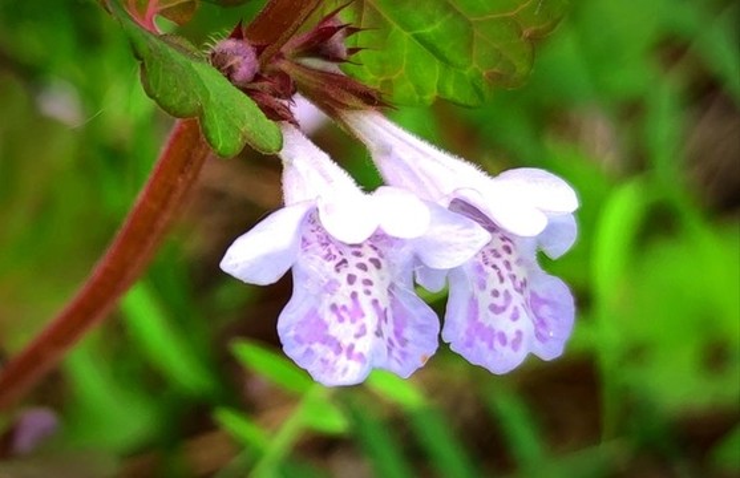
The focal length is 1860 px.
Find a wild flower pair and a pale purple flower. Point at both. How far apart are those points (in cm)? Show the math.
Wild flower pair: pixel (407, 251), depth ≈ 12.2 cm
Pale purple flower: pixel (351, 266), depth ≈ 12.2 cm
Offset in the image plane ≈ 0.4 cm
Depth offset = 12.2 − 12.2 = 0.0 cm
Total distance = √(offset in the image plane² + depth offset²) = √(0.4² + 0.0²) = 0.4 cm
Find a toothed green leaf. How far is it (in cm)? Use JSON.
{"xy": [199, 93], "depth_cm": 12.3}
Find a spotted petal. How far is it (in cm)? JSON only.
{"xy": [355, 310], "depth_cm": 11.9}
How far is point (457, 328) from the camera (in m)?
0.124
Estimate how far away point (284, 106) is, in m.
0.128
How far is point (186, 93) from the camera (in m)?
0.123
